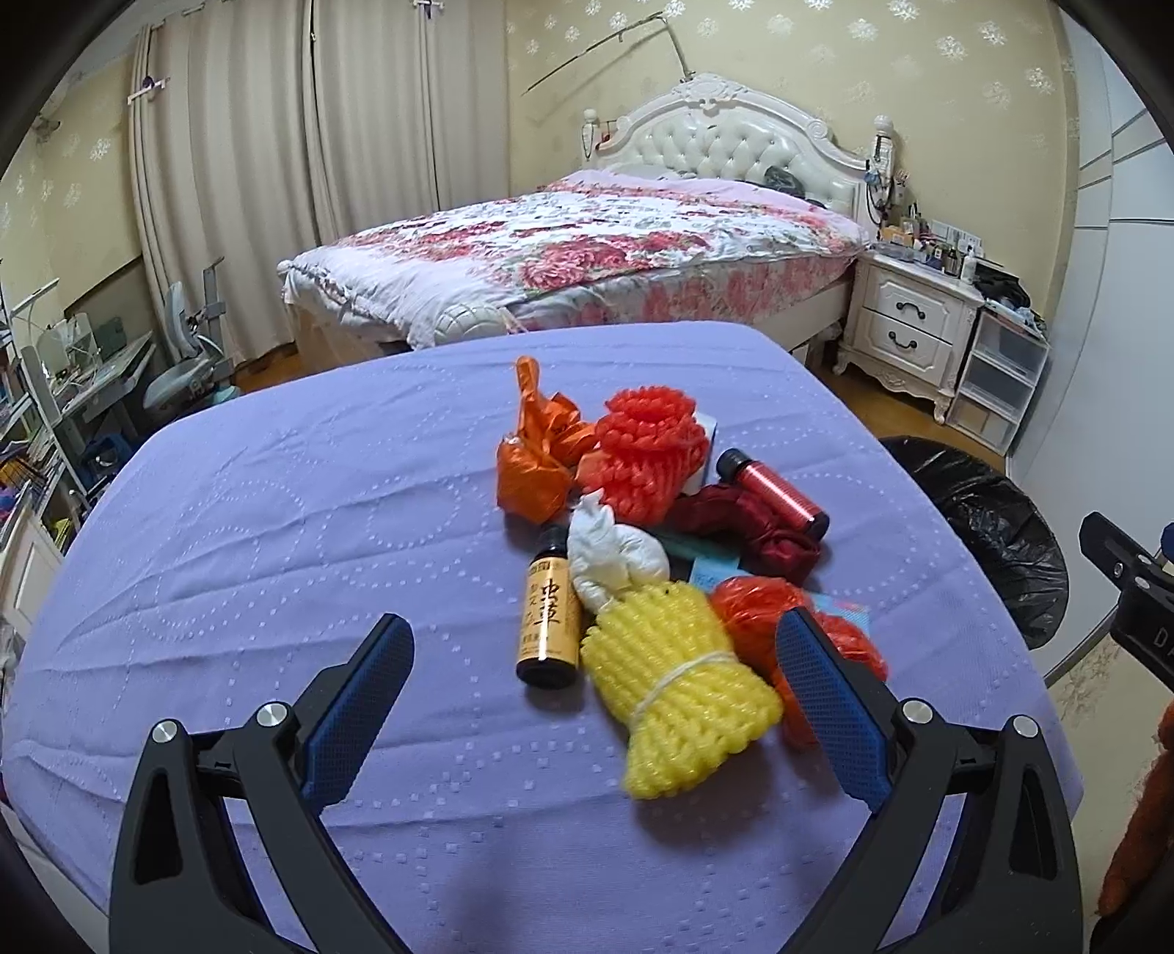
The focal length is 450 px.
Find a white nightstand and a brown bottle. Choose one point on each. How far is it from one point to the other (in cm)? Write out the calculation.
White nightstand: at (910, 316), depth ≈ 128.9 cm
Brown bottle: at (552, 617), depth ≈ 16.6 cm
Offset in the image plane ≈ 140.8 cm
Depth offset = 128.9 - 16.6 = 112.3 cm
Straight-line distance = √(offset in the image plane² + depth offset²) = √(140.8² + 112.3²) = 180.1 cm
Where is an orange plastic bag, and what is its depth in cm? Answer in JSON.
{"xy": [536, 459], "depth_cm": 21.5}
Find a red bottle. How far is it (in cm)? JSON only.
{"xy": [800, 514], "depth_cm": 19.9}
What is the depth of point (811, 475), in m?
0.249
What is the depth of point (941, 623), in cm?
16.5
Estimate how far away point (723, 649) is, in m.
0.134
